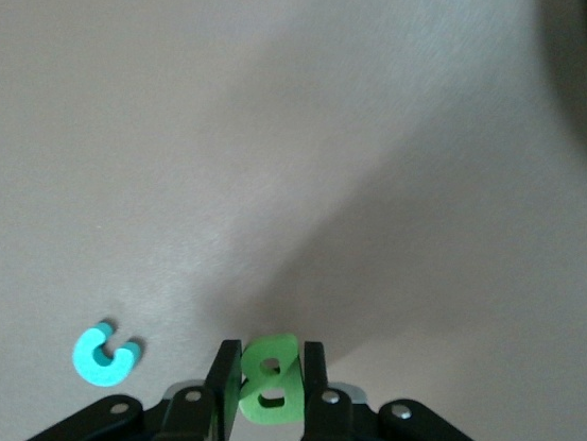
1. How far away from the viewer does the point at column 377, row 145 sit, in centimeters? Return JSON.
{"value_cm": 16.7}
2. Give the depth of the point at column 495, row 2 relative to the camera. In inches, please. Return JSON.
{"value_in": 6.4}
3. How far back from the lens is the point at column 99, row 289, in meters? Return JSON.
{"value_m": 0.174}
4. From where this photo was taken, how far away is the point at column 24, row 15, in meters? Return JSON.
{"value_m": 0.167}
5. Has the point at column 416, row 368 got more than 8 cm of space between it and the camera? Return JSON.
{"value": true}
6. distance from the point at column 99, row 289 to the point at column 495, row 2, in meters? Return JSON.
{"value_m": 0.201}
